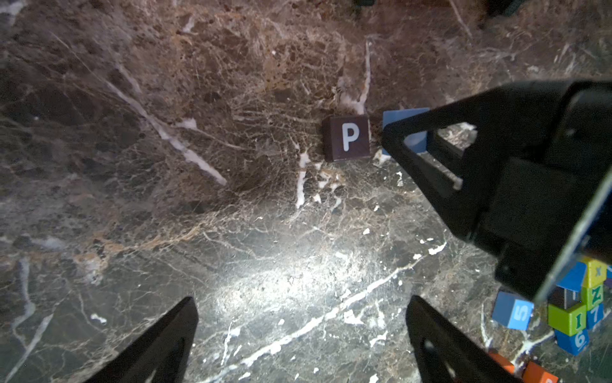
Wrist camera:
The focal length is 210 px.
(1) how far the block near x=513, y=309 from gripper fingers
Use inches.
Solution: 10.2 in
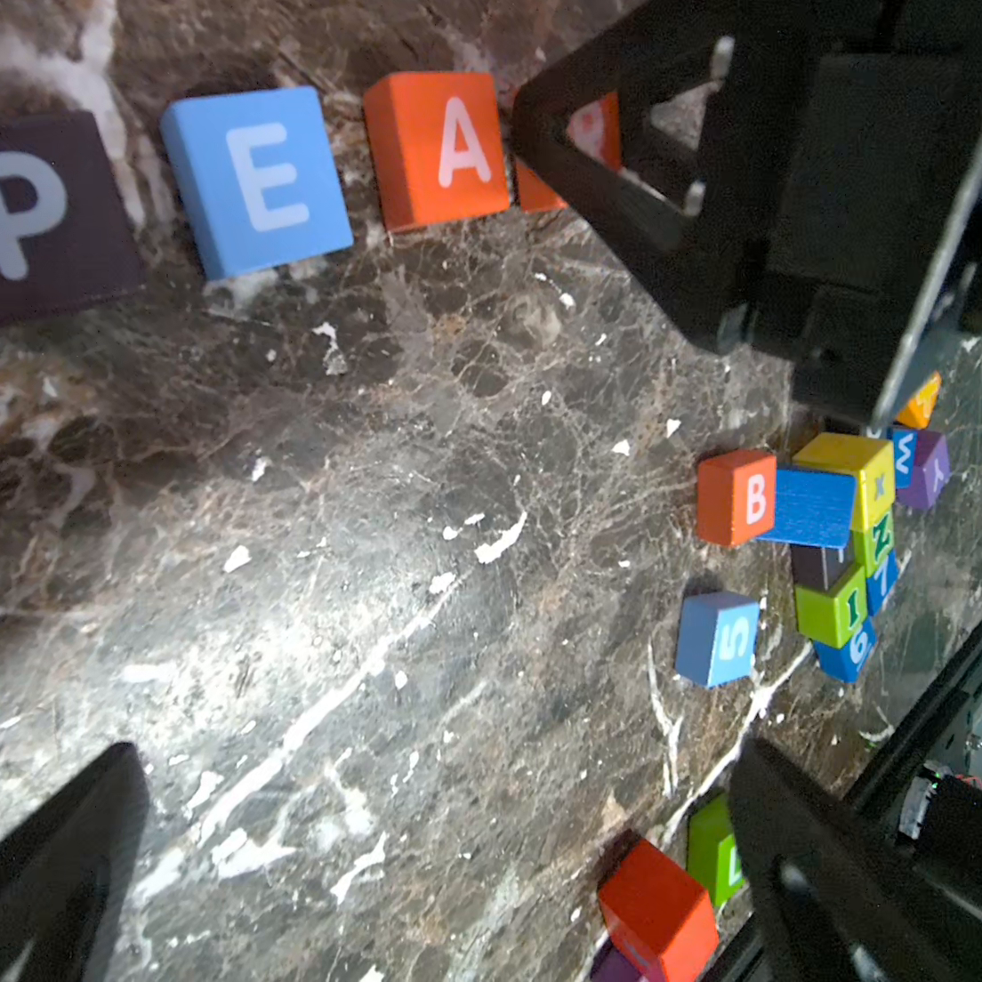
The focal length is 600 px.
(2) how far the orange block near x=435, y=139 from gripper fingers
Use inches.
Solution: 4.8 in
